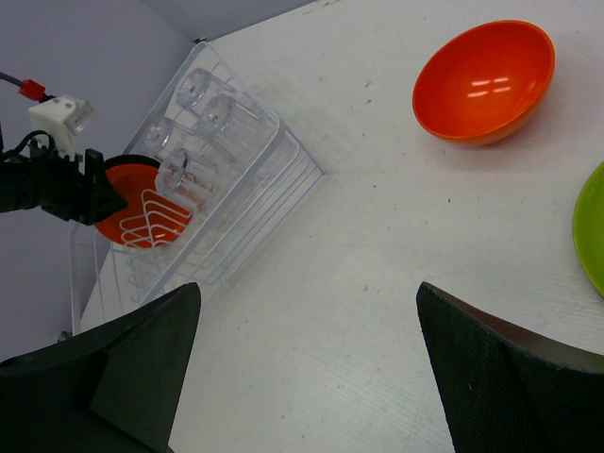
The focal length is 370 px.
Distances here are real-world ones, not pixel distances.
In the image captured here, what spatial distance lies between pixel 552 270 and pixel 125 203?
20.22 inches

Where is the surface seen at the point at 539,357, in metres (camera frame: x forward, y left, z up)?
(0.074, -0.046, -0.025)

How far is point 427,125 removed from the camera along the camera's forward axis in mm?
330

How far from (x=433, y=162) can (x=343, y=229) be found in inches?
4.64

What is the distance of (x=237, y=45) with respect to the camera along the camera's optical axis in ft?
2.377

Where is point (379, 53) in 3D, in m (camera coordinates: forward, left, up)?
(0.468, -0.089, 0.227)

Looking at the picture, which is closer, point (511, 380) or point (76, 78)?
point (511, 380)

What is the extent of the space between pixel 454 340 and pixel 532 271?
0.716ft

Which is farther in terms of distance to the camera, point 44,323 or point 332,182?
point 44,323

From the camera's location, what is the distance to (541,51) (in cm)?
28.9

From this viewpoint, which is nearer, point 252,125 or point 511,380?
point 511,380

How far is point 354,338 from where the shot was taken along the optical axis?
362mm

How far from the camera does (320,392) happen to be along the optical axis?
1.200 feet

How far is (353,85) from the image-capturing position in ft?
1.571

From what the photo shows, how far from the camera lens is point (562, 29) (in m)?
0.332

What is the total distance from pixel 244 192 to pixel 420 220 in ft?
0.917

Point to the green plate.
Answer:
[593,231]

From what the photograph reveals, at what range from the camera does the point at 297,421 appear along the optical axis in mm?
371
